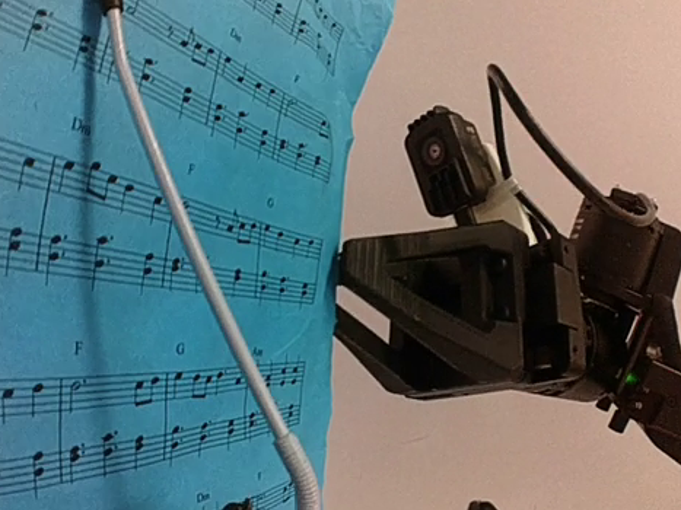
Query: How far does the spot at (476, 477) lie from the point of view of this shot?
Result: 510 millimeters
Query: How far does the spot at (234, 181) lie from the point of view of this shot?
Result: 128 millimeters
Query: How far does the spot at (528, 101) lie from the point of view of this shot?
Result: 536 millimeters
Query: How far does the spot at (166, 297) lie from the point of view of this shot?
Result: 111 millimeters
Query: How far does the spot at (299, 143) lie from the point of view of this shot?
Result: 149 millimeters
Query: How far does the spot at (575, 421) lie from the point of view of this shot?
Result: 467 millimeters
